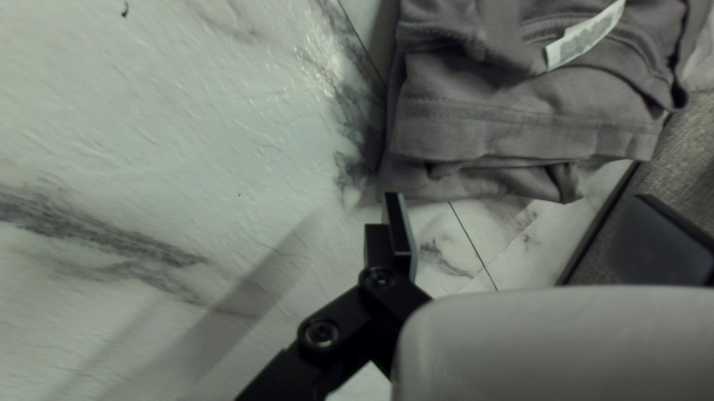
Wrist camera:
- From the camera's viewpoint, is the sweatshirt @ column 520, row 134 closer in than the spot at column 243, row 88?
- No
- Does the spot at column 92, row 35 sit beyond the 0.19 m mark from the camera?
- No
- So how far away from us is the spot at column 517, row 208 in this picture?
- 0.284 m
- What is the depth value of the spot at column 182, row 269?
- 0.184 m
